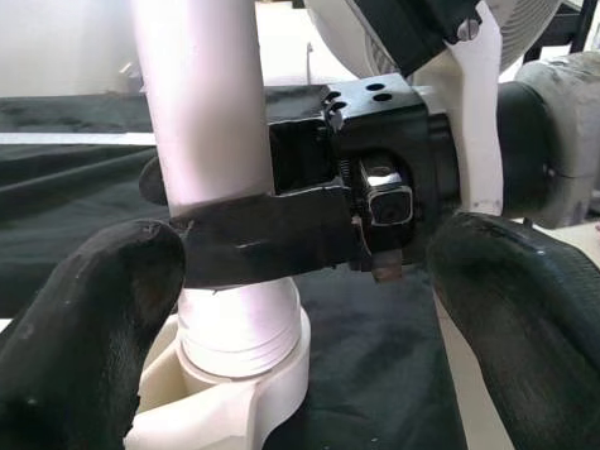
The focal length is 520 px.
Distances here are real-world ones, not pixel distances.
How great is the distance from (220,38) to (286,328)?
12.8 cm

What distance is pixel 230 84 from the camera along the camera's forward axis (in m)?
0.156

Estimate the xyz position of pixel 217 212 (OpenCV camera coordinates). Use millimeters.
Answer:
(-25, -3, 152)

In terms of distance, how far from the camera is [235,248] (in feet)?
0.489

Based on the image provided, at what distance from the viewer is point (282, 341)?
227mm

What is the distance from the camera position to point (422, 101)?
150 millimetres

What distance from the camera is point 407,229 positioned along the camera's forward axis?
15.5 centimetres

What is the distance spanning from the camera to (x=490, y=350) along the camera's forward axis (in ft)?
0.271

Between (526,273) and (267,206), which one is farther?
(267,206)

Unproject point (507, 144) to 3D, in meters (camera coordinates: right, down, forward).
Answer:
(0.062, -0.024, 0.159)

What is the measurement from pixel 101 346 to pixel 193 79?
106 mm

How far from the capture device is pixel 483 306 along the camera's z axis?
8.5cm

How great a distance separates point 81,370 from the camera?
0.201ft

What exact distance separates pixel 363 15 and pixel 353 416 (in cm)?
18.9

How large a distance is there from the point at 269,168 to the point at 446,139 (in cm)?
5.6

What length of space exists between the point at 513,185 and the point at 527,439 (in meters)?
0.104

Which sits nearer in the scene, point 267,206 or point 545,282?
point 545,282

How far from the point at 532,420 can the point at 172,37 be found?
0.135 metres

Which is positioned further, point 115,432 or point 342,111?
point 342,111

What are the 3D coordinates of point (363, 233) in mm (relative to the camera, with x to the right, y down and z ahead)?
(18, 2, 152)

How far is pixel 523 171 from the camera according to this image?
0.531 feet
